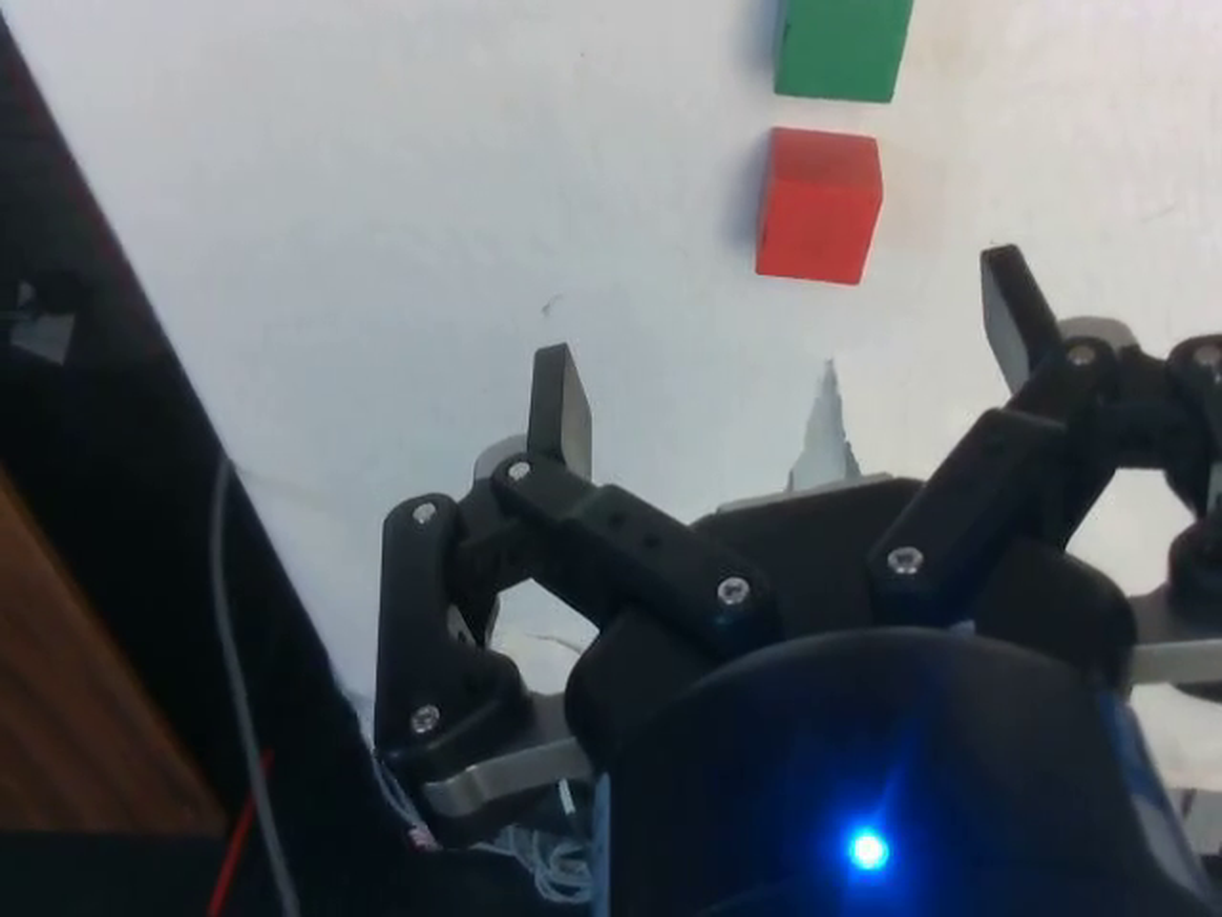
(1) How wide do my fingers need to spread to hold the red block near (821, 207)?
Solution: around 2 in
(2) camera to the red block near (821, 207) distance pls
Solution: around 20 in
